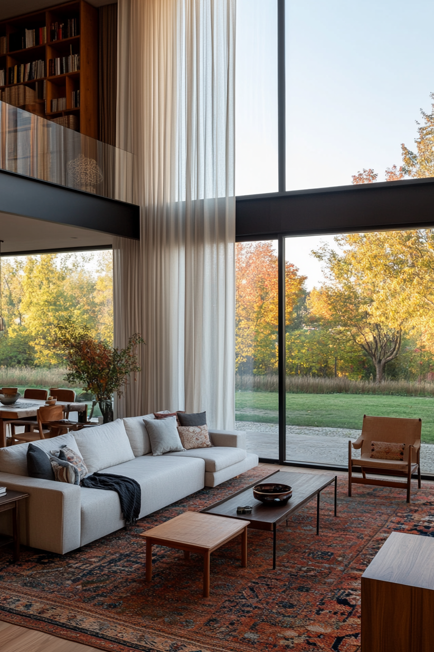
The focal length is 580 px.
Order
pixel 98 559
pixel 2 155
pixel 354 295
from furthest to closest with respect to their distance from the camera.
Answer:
1. pixel 354 295
2. pixel 2 155
3. pixel 98 559

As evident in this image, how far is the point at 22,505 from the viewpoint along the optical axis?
4.34 meters

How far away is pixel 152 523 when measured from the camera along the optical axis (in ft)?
16.4

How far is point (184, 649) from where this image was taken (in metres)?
3.00

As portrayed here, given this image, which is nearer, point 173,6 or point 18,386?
point 173,6

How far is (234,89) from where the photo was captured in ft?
24.2

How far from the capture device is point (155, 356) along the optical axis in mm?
7831

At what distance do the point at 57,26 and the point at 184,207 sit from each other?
3595mm

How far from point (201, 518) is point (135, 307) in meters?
4.33

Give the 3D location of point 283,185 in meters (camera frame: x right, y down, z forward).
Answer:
(0.83, -1.75, 7.30)

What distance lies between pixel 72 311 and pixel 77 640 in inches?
396

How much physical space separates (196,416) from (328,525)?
2.12 m

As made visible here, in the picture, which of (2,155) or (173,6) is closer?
(2,155)

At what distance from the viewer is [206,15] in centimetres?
757

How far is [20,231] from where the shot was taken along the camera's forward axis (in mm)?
7936

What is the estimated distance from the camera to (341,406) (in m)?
10.1

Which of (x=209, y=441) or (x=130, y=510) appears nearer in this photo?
(x=130, y=510)

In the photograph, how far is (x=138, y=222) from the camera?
26.4ft

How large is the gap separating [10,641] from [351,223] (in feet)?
17.7

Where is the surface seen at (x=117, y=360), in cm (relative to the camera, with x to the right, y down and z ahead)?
(-114, 39, 670)

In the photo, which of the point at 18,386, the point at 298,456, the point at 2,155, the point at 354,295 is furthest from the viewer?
the point at 18,386

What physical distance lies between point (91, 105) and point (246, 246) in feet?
10.6

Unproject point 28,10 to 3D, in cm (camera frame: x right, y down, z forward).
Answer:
(-285, -475, 877)
